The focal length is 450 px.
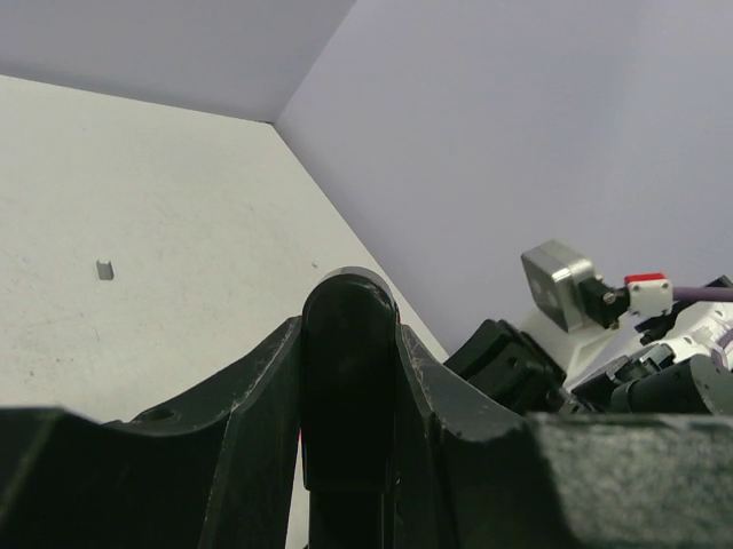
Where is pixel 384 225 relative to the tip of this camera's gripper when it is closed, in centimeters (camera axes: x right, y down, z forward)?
(4.7, -12.9, 78.9)

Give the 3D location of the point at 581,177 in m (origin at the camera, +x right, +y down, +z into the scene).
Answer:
(0.359, -0.168, 0.739)

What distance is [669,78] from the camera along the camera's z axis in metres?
0.660

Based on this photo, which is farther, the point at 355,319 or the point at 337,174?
the point at 337,174

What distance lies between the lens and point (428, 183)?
0.875 meters

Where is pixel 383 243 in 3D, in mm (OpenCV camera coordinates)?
(40, -77, 946)

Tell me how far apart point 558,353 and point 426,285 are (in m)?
0.662

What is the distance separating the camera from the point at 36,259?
1.498ft

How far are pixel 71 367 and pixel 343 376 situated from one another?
0.420 m

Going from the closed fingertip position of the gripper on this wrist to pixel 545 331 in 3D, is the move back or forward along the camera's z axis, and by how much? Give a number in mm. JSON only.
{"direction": "forward", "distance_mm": 114}

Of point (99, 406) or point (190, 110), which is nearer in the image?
point (99, 406)

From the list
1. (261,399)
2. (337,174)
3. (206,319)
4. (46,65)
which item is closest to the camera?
(261,399)

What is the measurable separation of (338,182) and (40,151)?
0.554 metres

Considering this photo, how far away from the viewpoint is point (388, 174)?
3.003ft

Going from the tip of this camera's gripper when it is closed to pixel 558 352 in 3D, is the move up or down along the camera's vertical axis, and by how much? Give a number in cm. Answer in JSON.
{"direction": "down", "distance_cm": 2.4}

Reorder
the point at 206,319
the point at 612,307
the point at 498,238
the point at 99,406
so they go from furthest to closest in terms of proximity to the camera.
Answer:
the point at 498,238 > the point at 206,319 > the point at 99,406 > the point at 612,307

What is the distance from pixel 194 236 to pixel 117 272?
0.136 metres

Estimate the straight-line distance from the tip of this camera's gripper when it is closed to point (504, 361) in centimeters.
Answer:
13.2

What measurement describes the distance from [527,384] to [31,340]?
42.5cm

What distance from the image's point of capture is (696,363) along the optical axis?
248mm

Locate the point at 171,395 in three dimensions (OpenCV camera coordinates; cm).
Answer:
(-19.8, 11.9, 45.9)

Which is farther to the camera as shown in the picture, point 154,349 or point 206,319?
point 206,319

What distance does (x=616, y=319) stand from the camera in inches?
9.15

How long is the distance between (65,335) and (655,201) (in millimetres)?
805

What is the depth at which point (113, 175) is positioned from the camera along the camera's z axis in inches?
23.63

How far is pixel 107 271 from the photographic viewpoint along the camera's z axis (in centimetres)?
50.2

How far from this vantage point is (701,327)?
39.1 cm
